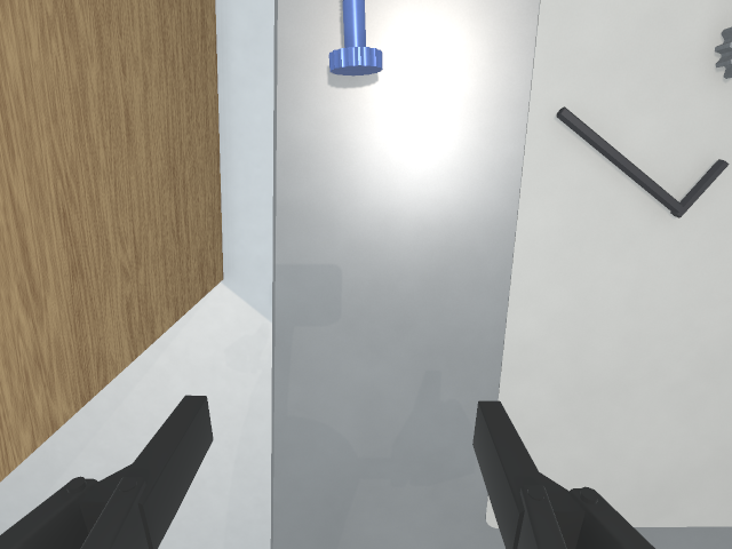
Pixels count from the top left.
Operator: Tell me how far into the scene the bolt at <355, 45> sits, measured from the camera.
Robot: 178 mm, roughly.
Operator: Compute the norm of the vector from the hex key at <636, 172> to pixel <190, 548>.
Robot: They're about 1780 mm apart.
Operator: Taking depth into account, what's the distance between pixel <268, 265> and the bolt at <355, 45>?
Robot: 1021 mm or so.
Operator: is the hex key at <636, 172> further away than 92 mm from cam
True or false?
Robot: True.
Operator: How far away does pixel <223, 120> sit from the point where this was shot?
Robot: Close to 1048 mm.
